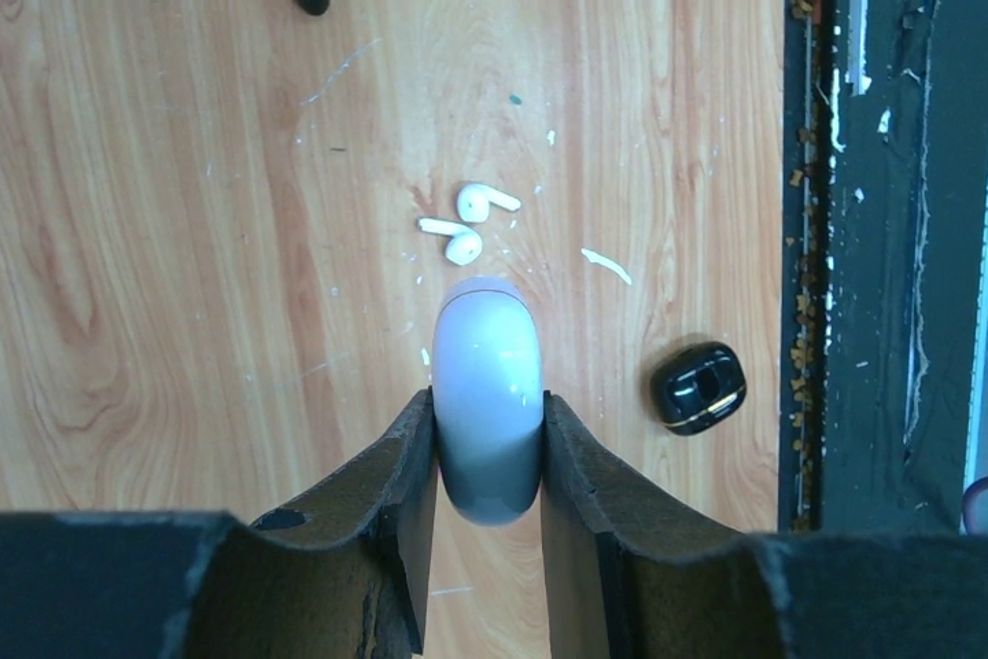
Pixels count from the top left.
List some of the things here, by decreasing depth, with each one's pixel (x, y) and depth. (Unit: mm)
black plastic object: [703, 385], 318 mm
white wireless earbud: [464, 246], 282 mm
white wireless earbud: [475, 201], 281 mm

